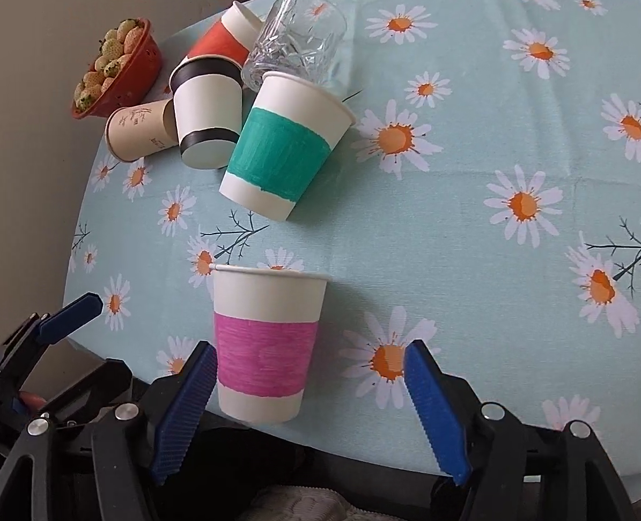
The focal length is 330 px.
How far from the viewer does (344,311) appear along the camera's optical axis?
0.218 metres

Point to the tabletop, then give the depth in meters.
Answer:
(500, 252), 0.184 meters

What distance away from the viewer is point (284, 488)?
17.30 inches

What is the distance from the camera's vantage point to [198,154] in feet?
0.833

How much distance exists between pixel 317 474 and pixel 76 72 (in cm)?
108.4

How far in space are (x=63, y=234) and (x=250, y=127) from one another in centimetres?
66.5

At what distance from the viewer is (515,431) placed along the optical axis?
0.208 ft

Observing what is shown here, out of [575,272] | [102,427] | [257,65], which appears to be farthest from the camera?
[257,65]

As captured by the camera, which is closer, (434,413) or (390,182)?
(434,413)

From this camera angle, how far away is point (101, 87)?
1.106ft

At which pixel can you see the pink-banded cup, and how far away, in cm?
(266, 343), 17.0 cm

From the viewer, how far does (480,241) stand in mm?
191

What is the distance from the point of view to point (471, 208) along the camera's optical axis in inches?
7.73

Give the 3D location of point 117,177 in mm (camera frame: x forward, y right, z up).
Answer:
(374, -273, 114)

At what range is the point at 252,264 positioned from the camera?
0.836 feet

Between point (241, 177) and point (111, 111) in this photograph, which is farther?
point (111, 111)

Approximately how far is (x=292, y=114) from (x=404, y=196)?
3.60 inches

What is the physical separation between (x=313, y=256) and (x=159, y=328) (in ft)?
0.561

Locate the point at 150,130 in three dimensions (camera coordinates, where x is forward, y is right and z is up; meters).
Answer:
(0.285, -0.171, 0.134)
